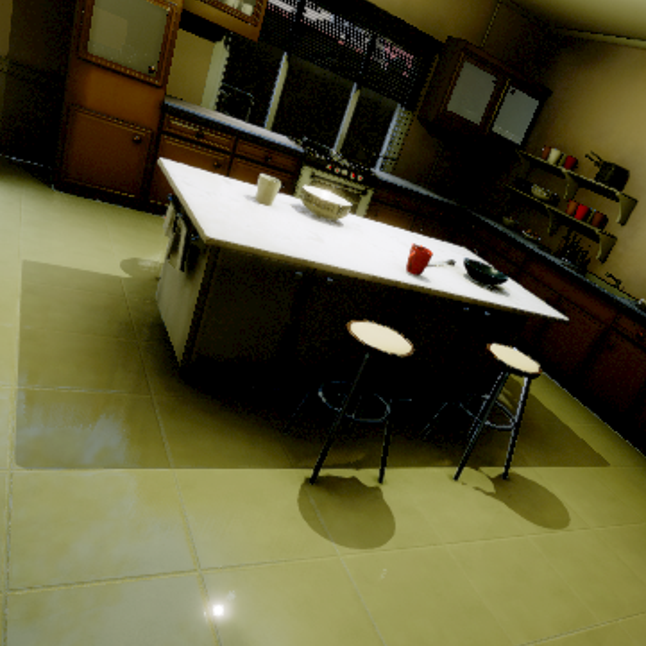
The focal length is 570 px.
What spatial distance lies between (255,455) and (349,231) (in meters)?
1.37

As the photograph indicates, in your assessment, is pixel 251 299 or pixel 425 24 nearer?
pixel 251 299

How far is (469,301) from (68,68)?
3.42 meters

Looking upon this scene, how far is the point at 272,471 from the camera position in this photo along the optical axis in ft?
7.80

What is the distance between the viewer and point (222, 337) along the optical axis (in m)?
2.68

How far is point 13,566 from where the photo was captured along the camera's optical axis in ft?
5.45

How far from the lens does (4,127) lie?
504 cm

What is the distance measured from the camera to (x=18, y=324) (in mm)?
2833

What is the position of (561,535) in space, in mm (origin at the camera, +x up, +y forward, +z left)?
(-1039, 2558, -1158)

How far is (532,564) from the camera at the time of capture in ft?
7.53

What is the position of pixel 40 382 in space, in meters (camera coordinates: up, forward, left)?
(-0.26, 2.48, 1.11)

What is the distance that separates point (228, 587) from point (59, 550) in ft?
1.62

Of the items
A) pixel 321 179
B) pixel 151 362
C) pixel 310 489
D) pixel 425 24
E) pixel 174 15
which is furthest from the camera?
pixel 425 24

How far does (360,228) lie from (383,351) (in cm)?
132

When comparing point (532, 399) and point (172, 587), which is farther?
point (532, 399)

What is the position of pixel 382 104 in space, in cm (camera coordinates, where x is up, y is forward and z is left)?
(365, 1012, -108)

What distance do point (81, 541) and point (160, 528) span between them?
0.76ft

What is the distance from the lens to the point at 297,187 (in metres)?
5.27

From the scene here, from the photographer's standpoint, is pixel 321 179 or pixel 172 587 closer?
pixel 172 587

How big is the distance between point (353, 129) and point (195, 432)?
8.66 m

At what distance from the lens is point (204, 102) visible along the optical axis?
543 cm

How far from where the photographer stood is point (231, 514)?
2077 mm

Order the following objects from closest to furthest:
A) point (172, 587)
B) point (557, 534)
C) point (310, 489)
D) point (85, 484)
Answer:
point (172, 587)
point (85, 484)
point (310, 489)
point (557, 534)
